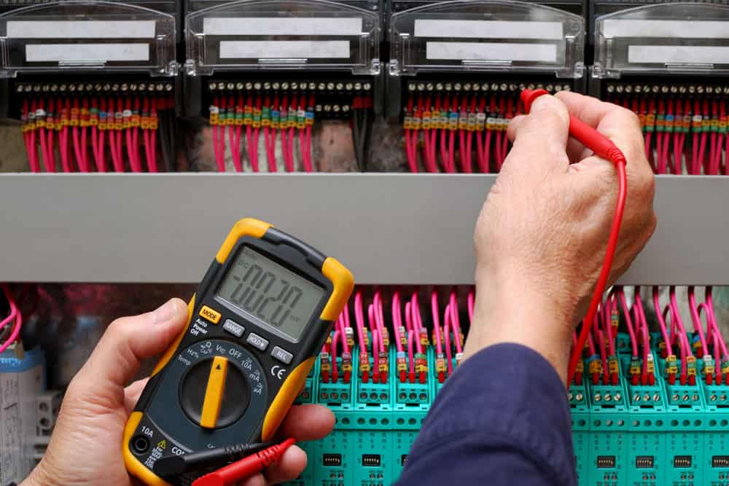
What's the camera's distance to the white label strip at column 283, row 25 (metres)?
0.54 metres
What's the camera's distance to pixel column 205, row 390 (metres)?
0.45 metres
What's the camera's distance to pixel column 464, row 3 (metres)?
0.55 metres
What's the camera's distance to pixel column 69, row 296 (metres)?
0.64 metres
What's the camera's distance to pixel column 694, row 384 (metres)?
0.52 metres
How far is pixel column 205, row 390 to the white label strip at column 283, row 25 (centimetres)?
25 centimetres
